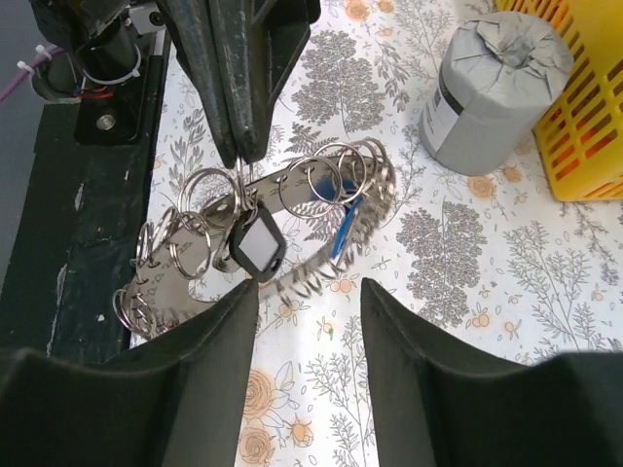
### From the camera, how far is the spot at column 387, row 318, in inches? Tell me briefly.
Relative to the camera, the spot at column 387, row 318 sits at a depth of 3.9in.

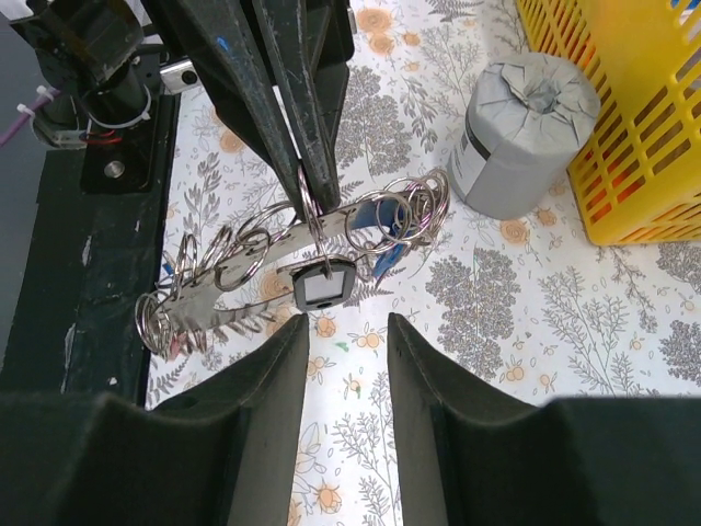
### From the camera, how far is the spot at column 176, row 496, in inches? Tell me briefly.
Relative to the camera, the spot at column 176, row 496 sits at a depth of 1.9in.

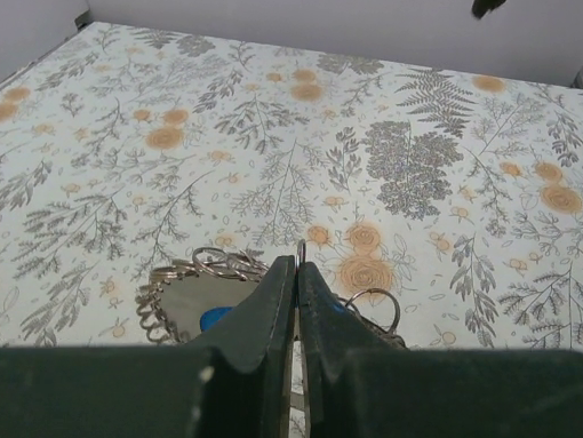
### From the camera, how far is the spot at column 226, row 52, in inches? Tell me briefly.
Relative to the camera, the spot at column 226, row 52 sits at a depth of 24.5in.

